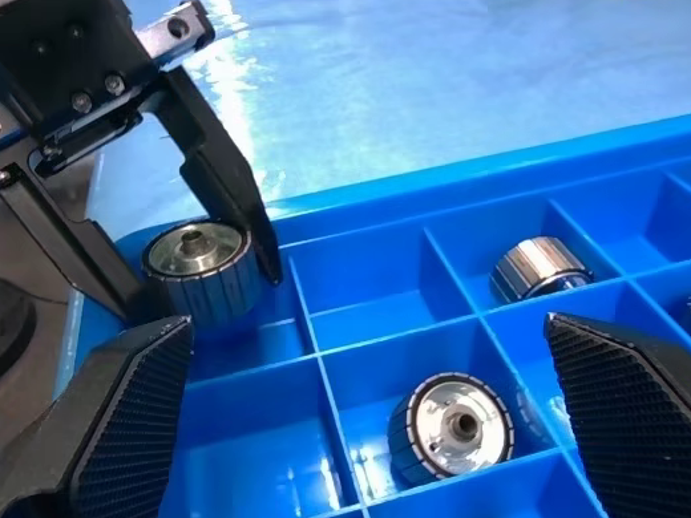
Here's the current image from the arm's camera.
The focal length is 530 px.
1. Please compute the straight-line distance between the surface at x=196, y=453 and the surface at x=374, y=199.
[A] 1.1 centimetres
[B] 2.4 centimetres
[C] 11.5 centimetres
[D] 5.3 centimetres
[C]
2. Please compute the straight-line distance between the surface at x=671, y=445 and the surface at x=251, y=43.
[A] 34.9 centimetres
[B] 50.9 centimetres
[C] 23.9 centimetres
[D] 74.3 centimetres
[B]
3. Please compute the straight-line distance between the surface at x=122, y=438 and the surface at x=407, y=136.
[A] 57.9 centimetres
[B] 31.1 centimetres
[B]
4. How far from the camera would you say the surface at x=122, y=438 is?
[A] 3.5 centimetres
[B] 6.8 centimetres
[B]
5. If I'm looking through this camera, how far away is the surface at x=671, y=445?
[A] 26.7 centimetres
[B] 13.7 centimetres
[C] 51.9 centimetres
[D] 7.0 centimetres
[D]
6. is the camera less than 12 centimetres away from the surface at x=374, y=199
[A] Yes
[B] No
[B]
7. Checking: how far is the surface at x=251, y=43 from my camera right now?
[A] 88.3 centimetres
[B] 50.4 centimetres
[B]
